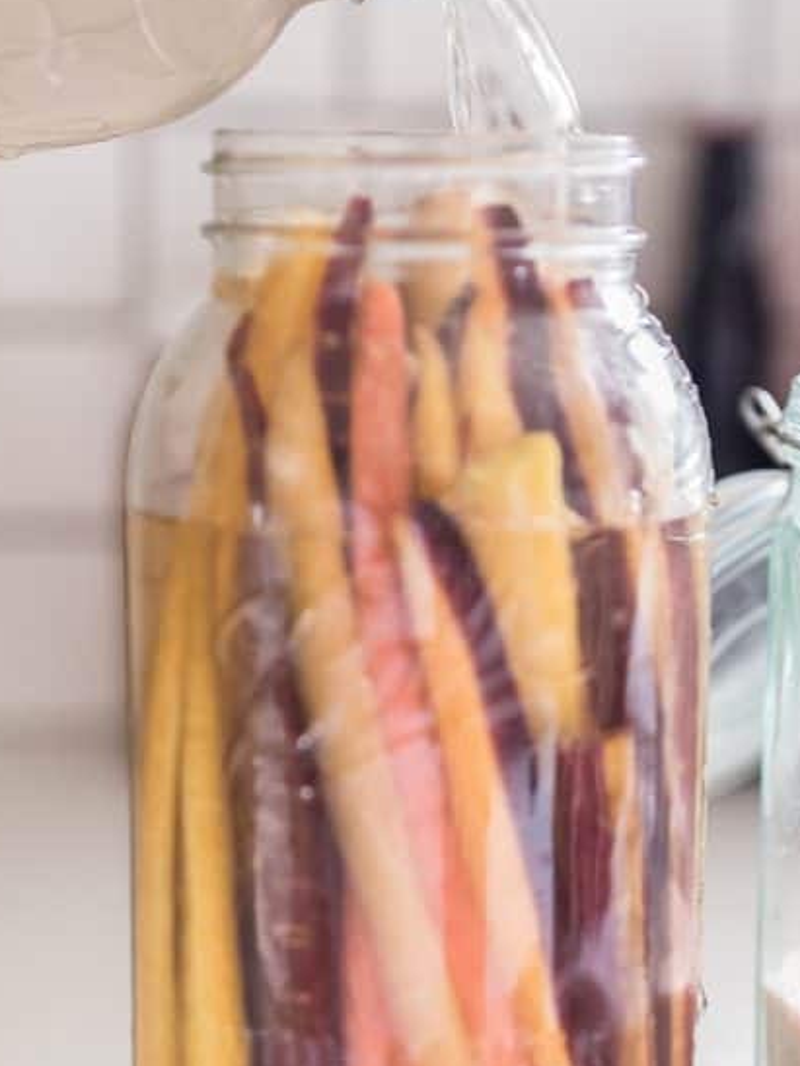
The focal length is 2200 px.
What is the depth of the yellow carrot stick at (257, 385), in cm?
42.5
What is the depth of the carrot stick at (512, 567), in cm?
42.1
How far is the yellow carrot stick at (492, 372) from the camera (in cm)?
42.1
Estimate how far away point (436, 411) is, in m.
0.417
